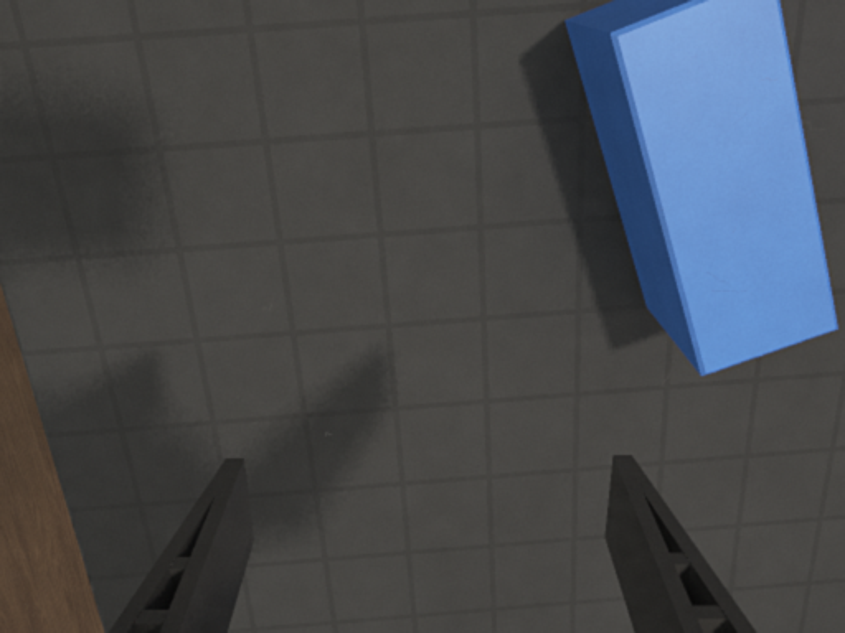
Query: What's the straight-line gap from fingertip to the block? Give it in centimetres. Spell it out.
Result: Twelve centimetres.
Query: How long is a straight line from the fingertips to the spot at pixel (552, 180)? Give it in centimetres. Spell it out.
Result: Fifteen centimetres.
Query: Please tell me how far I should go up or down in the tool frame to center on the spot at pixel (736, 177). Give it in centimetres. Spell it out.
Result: Four centimetres up.
